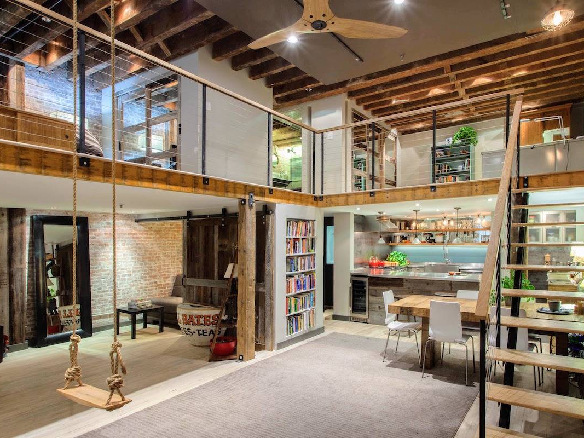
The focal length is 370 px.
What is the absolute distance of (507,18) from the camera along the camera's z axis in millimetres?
4187

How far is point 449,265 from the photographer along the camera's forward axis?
28.1ft

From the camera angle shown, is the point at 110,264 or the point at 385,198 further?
the point at 110,264

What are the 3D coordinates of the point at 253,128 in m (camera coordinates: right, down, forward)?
(-0.72, -1.69, 6.90)

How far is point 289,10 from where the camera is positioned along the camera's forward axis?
4332 millimetres

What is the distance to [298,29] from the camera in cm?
360

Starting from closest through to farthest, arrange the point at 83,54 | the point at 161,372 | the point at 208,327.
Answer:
the point at 83,54, the point at 161,372, the point at 208,327

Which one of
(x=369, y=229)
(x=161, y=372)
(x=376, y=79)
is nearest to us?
(x=161, y=372)

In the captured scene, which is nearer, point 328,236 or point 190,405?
point 190,405

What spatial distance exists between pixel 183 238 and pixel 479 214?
6561 mm

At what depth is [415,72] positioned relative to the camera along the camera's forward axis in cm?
623

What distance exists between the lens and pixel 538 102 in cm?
767

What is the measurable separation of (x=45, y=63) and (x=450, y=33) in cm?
640

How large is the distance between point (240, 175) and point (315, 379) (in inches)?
145

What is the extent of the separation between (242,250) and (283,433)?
2423 mm

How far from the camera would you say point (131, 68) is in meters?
6.66

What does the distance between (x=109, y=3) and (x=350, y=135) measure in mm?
4772

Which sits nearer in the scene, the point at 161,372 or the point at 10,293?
the point at 161,372

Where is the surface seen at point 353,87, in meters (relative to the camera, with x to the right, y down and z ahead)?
(1.19, -2.53, 7.08)

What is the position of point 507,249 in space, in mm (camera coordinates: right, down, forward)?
(1973, 283, 3307)

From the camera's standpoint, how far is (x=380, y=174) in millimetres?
9007

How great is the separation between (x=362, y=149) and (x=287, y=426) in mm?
6054

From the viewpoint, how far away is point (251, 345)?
5.00m
